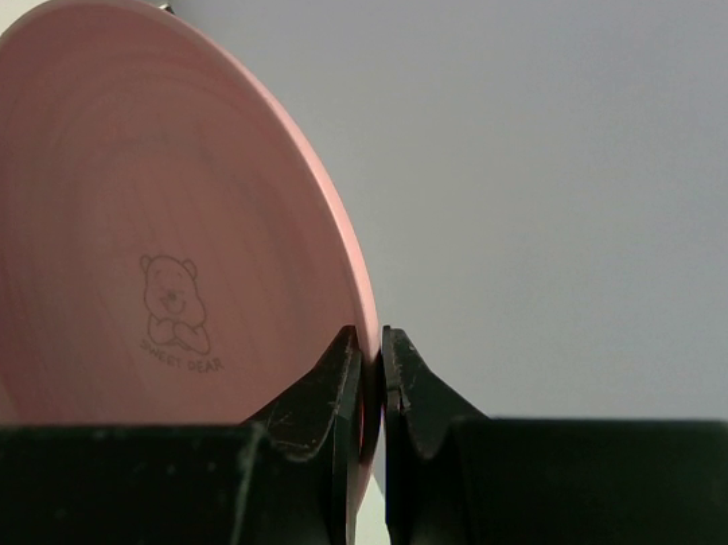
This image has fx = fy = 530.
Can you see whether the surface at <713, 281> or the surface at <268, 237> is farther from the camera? surface at <713, 281>
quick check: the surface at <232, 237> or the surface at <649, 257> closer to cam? surface at <232, 237>
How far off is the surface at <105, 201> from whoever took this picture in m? 0.20
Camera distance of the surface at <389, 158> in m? 0.72
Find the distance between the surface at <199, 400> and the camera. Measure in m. 0.20
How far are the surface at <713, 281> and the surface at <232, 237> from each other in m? 0.68
